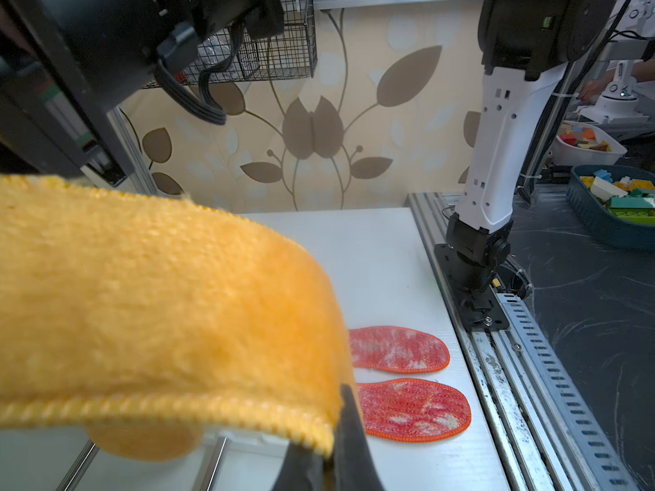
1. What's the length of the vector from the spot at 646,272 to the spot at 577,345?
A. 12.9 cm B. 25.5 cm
B.
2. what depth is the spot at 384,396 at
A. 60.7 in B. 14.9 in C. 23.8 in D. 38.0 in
B.
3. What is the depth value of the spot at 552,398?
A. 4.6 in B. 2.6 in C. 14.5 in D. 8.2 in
C.
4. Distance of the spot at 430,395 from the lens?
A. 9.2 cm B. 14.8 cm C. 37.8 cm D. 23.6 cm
C.
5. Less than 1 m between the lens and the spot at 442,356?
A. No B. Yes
B.
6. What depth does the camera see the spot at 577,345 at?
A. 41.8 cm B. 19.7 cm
A.
